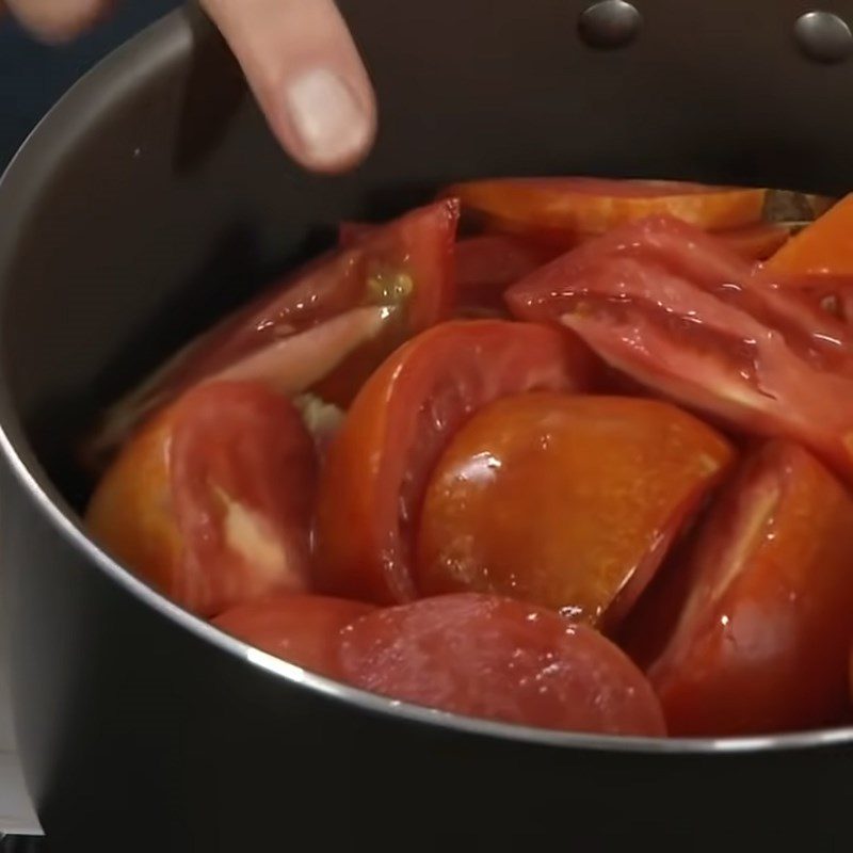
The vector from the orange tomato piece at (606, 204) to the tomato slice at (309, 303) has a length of 5.6 cm.
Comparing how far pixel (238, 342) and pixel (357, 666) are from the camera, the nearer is pixel (357, 666).
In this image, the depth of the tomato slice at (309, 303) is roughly 40.3 cm.
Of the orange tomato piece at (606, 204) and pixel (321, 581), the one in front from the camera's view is pixel (321, 581).
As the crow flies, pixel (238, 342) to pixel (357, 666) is 10.0 cm.
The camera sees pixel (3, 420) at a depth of 31.9 cm.
